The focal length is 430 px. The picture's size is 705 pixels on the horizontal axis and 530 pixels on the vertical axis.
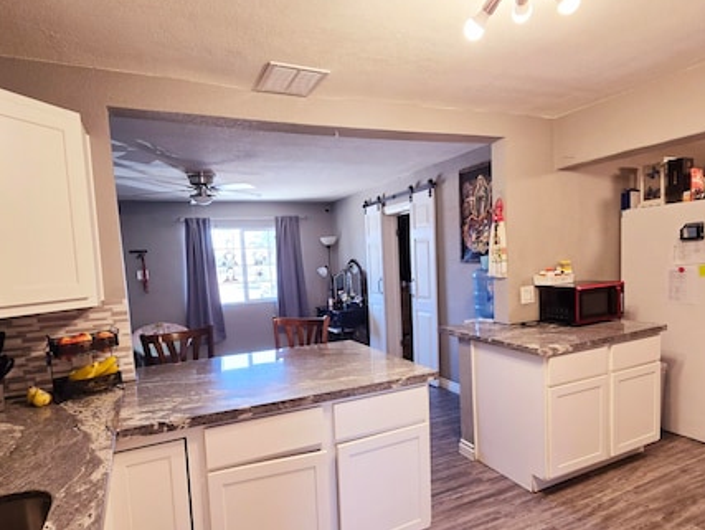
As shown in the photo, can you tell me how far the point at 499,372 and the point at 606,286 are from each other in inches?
39.4

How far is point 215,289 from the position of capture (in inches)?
231

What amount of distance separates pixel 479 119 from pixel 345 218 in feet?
11.8

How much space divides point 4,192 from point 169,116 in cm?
85

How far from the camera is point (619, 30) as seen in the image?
6.00 feet

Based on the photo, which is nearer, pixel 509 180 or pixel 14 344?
pixel 14 344

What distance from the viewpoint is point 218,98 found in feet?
7.00

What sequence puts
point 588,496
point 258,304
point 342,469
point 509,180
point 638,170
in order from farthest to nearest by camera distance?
point 258,304
point 638,170
point 509,180
point 588,496
point 342,469

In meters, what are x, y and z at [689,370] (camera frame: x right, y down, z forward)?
(2.32, 0.74, 2.91)

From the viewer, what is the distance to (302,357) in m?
2.36

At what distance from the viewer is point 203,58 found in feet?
6.22

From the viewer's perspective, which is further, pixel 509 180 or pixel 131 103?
pixel 509 180

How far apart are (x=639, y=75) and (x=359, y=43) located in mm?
1549

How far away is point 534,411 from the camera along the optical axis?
2.34 m

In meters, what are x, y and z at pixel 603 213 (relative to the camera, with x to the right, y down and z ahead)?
(1.88, -0.37, 3.26)

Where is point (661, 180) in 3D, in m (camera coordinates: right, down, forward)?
(2.23, -0.59, 3.14)

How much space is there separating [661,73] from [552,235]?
107cm

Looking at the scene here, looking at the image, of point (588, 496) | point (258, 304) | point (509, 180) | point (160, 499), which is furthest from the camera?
point (258, 304)

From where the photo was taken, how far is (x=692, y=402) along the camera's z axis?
2895 millimetres

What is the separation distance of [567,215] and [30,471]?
3.17 meters

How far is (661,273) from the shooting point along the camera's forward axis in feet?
9.90

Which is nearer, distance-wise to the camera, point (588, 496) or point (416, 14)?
point (416, 14)

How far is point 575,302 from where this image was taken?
269 centimetres
